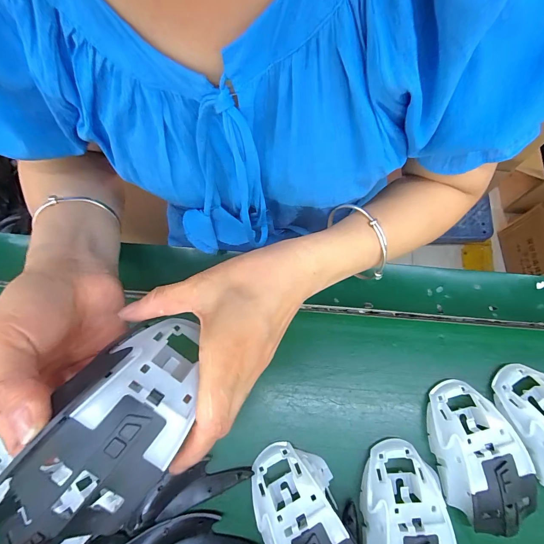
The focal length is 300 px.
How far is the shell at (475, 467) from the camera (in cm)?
25.3
